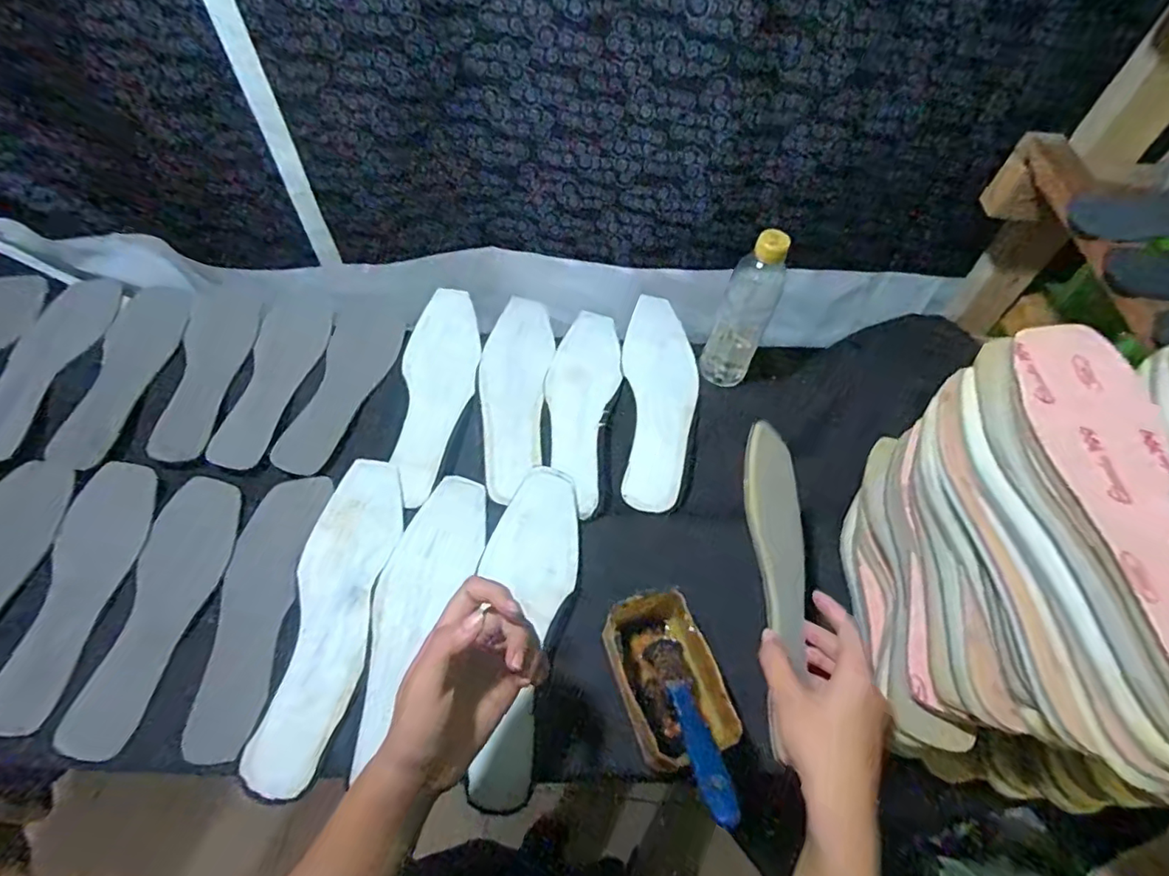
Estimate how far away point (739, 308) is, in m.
0.57
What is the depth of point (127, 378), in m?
0.62
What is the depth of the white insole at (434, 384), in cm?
63.5
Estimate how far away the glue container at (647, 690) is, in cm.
46.1
